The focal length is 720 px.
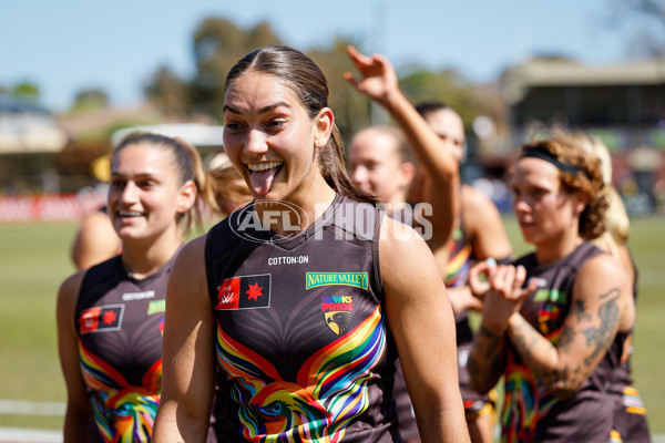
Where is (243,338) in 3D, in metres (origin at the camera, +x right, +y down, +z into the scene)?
(-0.27, 0.35, 2.16)

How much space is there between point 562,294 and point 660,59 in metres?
51.0

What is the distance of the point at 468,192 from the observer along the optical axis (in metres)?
4.60

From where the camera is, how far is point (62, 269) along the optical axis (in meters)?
18.3

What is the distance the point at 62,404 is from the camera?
703 centimetres

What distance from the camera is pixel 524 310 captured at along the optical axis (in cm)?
324

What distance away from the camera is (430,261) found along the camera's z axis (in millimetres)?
2160

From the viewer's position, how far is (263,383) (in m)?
2.18

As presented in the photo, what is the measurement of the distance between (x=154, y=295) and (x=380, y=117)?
140ft

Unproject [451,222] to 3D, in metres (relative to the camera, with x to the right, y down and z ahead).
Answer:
(0.65, 0.00, 3.90)

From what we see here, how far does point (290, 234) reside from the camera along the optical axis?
7.41ft

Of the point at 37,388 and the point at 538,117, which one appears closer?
the point at 37,388

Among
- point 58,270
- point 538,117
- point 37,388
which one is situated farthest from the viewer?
point 538,117

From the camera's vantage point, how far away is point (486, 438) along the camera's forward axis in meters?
4.18

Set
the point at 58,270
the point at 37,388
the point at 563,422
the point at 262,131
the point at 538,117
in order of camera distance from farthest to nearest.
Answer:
the point at 538,117 > the point at 58,270 > the point at 37,388 > the point at 563,422 > the point at 262,131

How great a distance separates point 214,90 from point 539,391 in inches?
3063

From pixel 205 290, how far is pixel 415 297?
2.12 feet

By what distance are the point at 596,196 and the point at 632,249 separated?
1928cm

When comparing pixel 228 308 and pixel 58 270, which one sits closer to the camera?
pixel 228 308

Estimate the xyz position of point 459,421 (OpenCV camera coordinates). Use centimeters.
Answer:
(39, 61, 219)

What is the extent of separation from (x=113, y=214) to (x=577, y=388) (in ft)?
7.10

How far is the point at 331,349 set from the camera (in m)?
2.13
